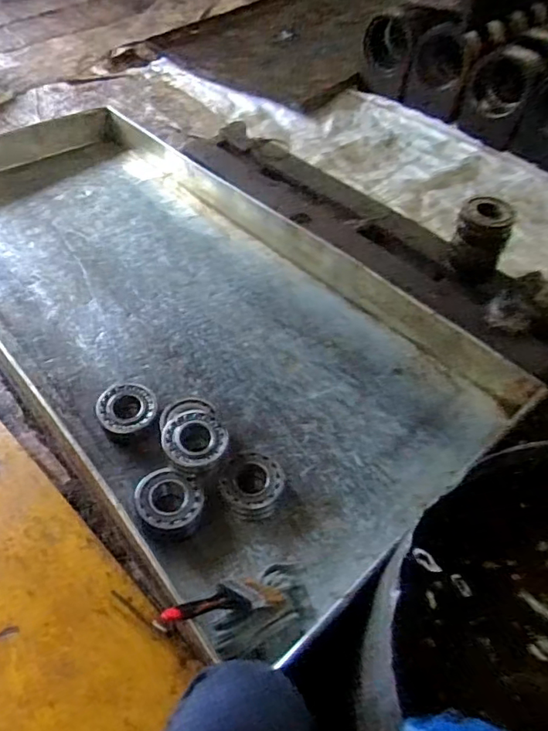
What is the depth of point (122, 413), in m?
0.973
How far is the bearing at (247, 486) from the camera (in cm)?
89.4
